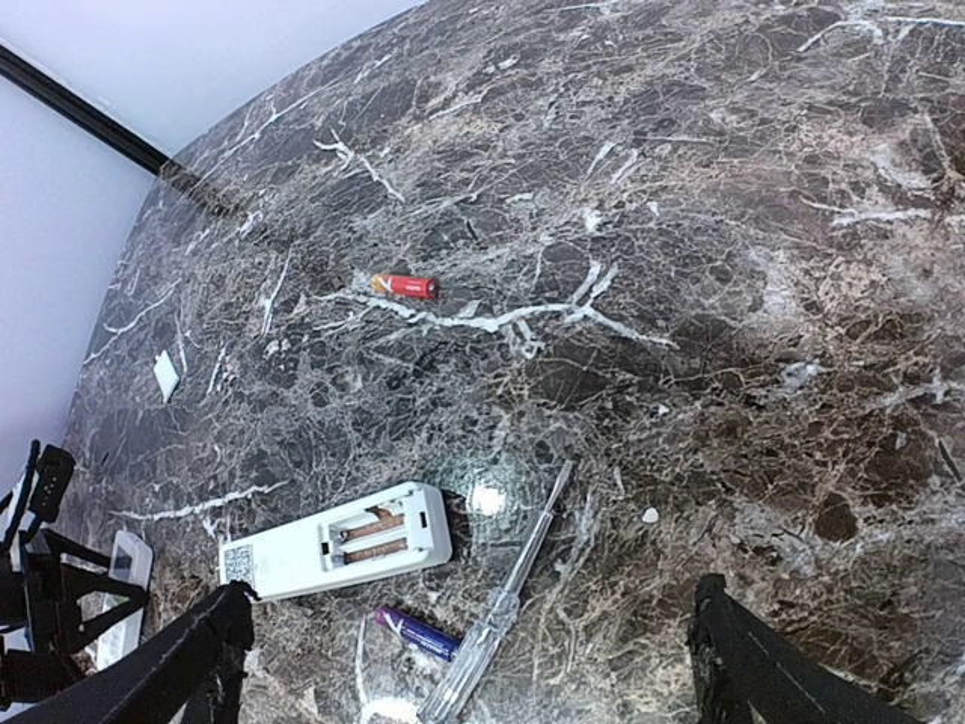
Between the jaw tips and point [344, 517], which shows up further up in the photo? point [344, 517]
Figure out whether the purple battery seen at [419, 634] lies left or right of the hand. left
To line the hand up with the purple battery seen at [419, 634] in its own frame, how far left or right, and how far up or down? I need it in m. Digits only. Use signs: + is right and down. (-0.021, 0.101)
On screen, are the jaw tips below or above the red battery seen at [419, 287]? below
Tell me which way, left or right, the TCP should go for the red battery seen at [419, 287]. left
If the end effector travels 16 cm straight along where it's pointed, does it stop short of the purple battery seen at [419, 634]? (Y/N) N
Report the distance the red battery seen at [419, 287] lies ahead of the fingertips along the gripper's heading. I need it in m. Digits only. 0.195
